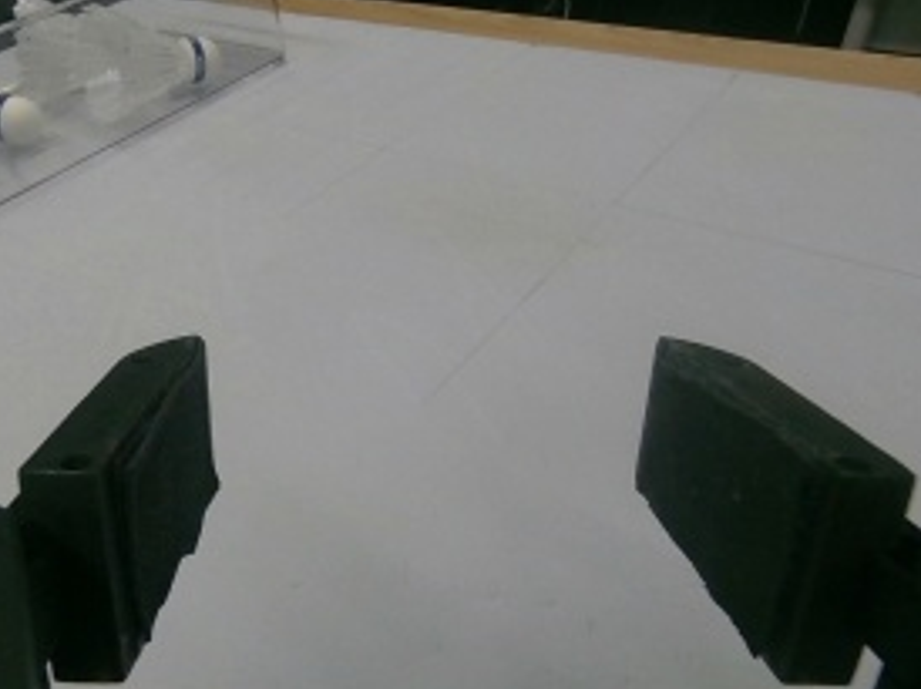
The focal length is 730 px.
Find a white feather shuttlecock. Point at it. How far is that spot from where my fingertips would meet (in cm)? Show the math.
Where the fingertips would meet: pixel (425, 425), depth ~ 11.2 cm
White feather shuttlecock: pixel (89, 52), depth ~ 35.4 cm
Ahead = object depth - fingertip depth = 35.4 - 11.2 = 24.2 cm
Right of the fingertips ~ -14.4 cm
Down from the fingertips ~ -16.4 cm
Distance = sqrt(ahead**2 + right**2 + down**2) = sqrt(24.2**2 + (-14.4)**2 + (-16.4)**2) = 32.6 cm
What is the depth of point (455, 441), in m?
0.211
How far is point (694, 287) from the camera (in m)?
0.249
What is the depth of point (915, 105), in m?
0.318
